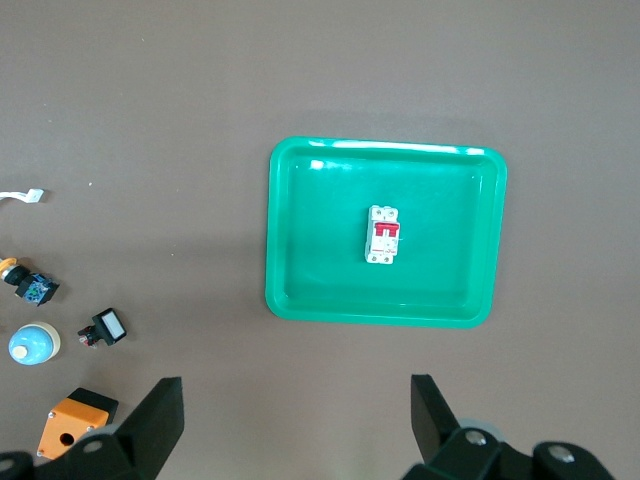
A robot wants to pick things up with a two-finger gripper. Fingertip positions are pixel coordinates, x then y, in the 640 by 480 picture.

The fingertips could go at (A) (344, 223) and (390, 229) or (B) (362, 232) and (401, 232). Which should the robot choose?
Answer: B

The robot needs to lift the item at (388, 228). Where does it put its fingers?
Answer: [[361, 232], [402, 236]]

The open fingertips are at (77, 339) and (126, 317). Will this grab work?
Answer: Yes

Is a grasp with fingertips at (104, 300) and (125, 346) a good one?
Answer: Yes

